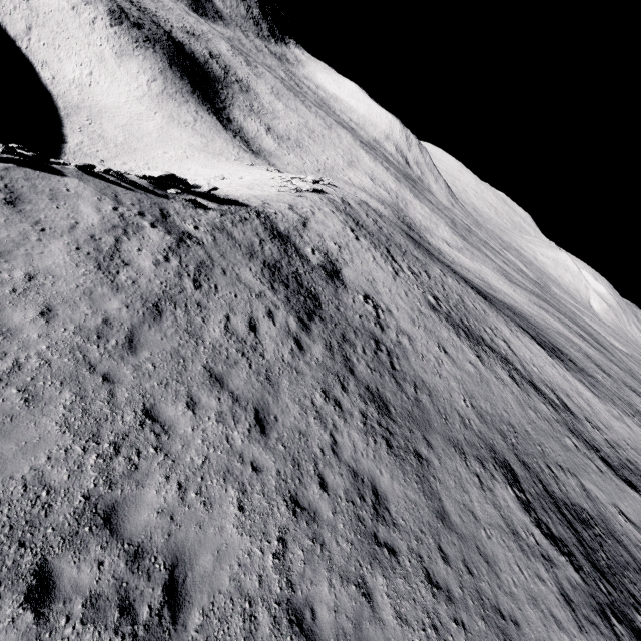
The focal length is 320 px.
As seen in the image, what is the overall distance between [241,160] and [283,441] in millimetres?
62528

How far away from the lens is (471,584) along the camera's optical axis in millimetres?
8875

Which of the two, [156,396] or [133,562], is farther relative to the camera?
[156,396]

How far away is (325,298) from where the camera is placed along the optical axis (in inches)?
657

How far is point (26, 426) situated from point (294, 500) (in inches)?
228

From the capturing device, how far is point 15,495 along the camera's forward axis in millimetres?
5328

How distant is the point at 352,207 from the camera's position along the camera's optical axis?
3616 cm

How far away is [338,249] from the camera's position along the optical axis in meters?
23.3

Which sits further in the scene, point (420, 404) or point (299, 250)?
point (299, 250)

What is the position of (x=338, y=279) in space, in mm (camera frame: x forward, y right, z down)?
(19406, 1061, -2456)

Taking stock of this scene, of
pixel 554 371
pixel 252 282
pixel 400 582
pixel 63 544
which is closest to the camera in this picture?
pixel 63 544

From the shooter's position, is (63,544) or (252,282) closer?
(63,544)

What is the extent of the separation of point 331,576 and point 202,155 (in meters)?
66.7

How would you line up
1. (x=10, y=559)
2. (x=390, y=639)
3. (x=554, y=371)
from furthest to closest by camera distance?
(x=554, y=371), (x=390, y=639), (x=10, y=559)

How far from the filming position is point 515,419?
1917 centimetres

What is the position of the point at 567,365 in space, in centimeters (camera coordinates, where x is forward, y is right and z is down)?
(4062, 3129, 565)

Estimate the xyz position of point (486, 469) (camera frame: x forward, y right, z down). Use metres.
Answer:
(13.52, 6.99, 6.28)

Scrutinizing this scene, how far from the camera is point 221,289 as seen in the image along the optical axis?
12.5 metres

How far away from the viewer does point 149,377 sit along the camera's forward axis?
820 cm

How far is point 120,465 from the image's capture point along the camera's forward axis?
21.2ft

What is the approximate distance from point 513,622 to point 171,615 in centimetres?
900

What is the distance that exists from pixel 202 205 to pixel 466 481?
18309 millimetres

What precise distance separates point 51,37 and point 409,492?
295 feet
